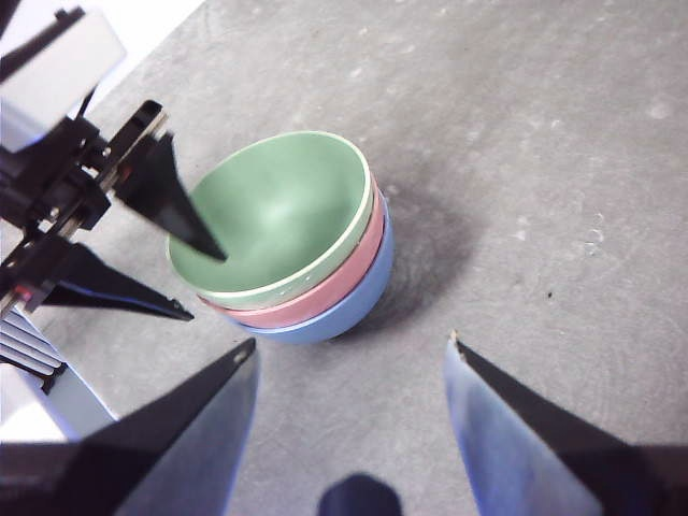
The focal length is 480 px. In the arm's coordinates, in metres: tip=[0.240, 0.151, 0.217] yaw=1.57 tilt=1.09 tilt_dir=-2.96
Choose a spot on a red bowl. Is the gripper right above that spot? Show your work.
Red bowl: pixel (350, 268)
Spot straight below the gripper: (459, 512)
Offset right in the picture: about -0.036 m
Offset up in the picture: about 0.116 m
Picture right, in the arm's axes = (cos(yaw), sin(yaw)) = (cos(1.57), sin(1.57)) = (0.001, 1.000)
Picture up, in the arm's axes = (-sin(yaw), cos(yaw)) = (-1.000, 0.001)
Move = offset right * picture right + offset up * picture up = -0.036 * (0.001, 1.000) + 0.116 * (-1.000, 0.001) = (-0.116, -0.036) m
New position = tip + move = (0.240, 0.151) + (-0.116, -0.036) = (0.124, 0.115) m
Distance to move = sqrt((-0.116)^2 + (-0.036)^2) = 0.121 m
Lined up (within 0.02 m)? 0.121 >= 0.02, so no
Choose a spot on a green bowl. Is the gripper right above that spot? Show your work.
Green bowl: pixel (286, 211)
Spot straight below the gripper: (459, 512)
Offset right in the picture: about -0.103 m
Offset up in the picture: about 0.215 m
Picture right, in the arm's axes = (cos(yaw), sin(yaw)) = (cos(1.57), sin(1.57)) = (0.001, 1.000)
Picture up, in the arm's axes = (-sin(yaw), cos(yaw)) = (-1.000, 0.001)
Move = offset right * picture right + offset up * picture up = -0.103 * (0.001, 1.000) + 0.215 * (-1.000, 0.001) = (-0.215, -0.103) m
New position = tip + move = (0.240, 0.151) + (-0.215, -0.103) = (0.025, 0.048) m
Distance to move = sqrt((-0.215)^2 + (-0.103)^2) = 0.238 m
Lined up (within 0.02 m)? 0.238 >= 0.02, so no
